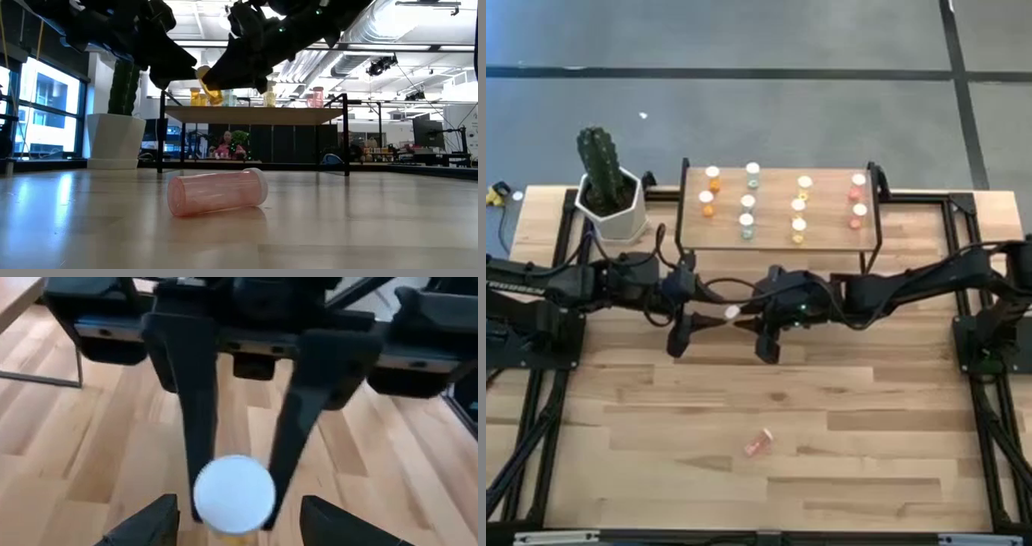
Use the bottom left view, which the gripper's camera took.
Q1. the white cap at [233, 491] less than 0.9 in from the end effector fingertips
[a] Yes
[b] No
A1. [a]

